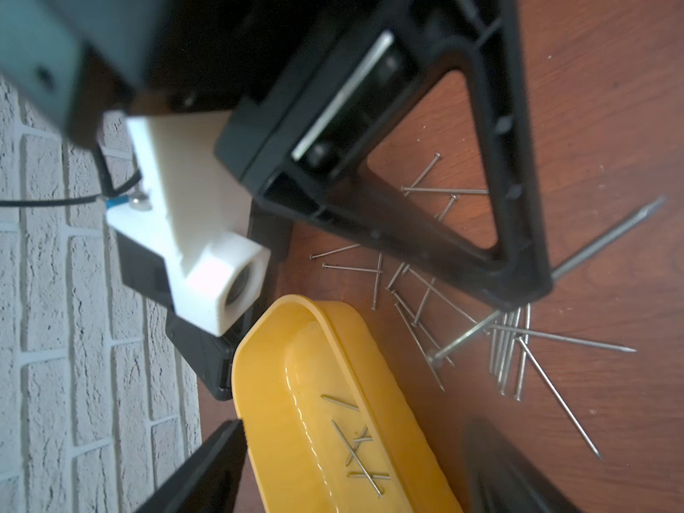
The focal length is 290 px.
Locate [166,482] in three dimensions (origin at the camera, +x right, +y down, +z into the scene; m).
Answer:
(-0.041, 0.049, 0.067)

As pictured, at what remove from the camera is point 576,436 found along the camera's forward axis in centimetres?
16.6

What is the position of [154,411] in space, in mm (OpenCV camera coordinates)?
(-322, 250, 505)

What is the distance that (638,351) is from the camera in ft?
0.49

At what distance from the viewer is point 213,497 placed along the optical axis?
7.4 centimetres

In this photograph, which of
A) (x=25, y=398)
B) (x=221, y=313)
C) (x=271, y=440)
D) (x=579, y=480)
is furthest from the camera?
(x=25, y=398)

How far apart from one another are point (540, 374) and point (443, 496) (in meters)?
0.11

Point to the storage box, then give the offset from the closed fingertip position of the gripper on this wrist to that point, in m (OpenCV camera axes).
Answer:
(258,377), offset (-0.094, 0.070, 0.218)

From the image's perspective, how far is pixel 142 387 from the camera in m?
0.50

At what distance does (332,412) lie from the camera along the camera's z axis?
30.1cm

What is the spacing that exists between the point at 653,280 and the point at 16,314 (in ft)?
2.25

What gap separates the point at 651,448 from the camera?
0.14m

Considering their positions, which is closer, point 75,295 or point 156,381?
point 75,295

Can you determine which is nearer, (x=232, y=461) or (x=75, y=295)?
(x=232, y=461)

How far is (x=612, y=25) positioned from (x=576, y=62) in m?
0.02

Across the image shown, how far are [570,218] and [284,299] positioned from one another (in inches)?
8.49

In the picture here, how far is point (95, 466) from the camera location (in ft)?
1.46

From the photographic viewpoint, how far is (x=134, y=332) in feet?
1.67
